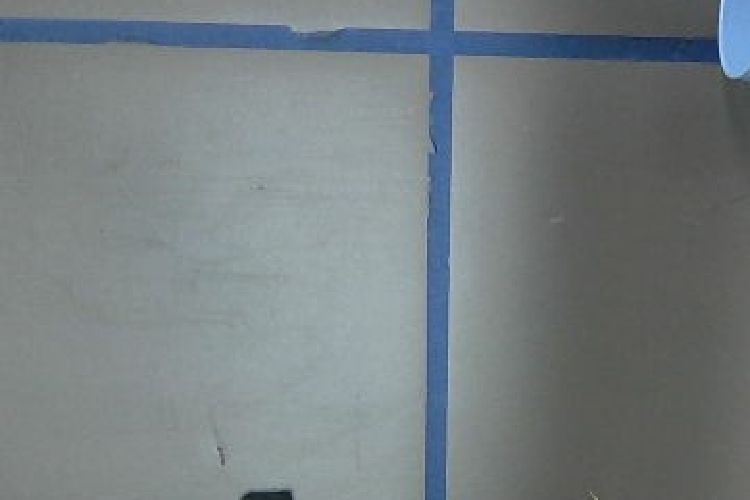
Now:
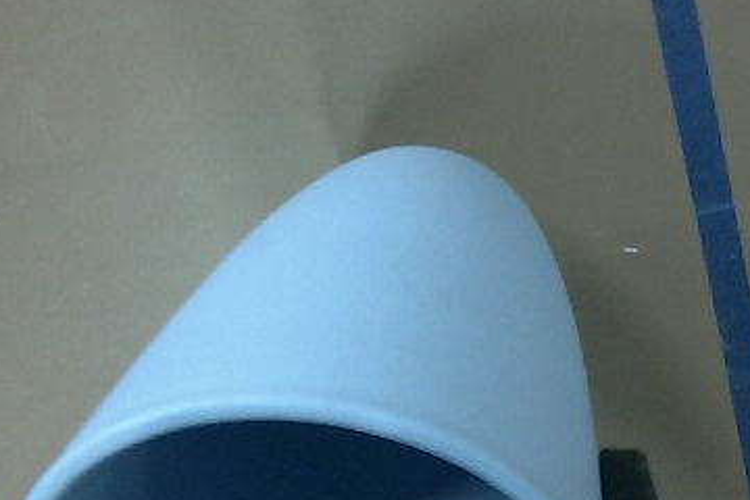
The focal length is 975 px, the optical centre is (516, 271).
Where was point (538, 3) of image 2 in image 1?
out of view
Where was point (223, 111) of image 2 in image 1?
out of view
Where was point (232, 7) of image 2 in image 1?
out of view
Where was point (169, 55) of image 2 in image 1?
out of view
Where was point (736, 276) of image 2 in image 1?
out of view
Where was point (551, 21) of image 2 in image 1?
out of view
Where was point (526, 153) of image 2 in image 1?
out of view
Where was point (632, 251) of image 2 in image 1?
out of view
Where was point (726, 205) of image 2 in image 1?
out of view
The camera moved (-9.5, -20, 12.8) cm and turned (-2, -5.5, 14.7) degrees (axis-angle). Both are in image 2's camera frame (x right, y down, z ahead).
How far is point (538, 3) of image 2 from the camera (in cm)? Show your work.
Match in image 1: out of view, so can't triangulate
Depth by eye ≈ 22.8 cm
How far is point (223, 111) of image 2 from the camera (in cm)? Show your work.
Match in image 1: out of view, so can't triangulate
Depth by eye ≈ 24.0 cm
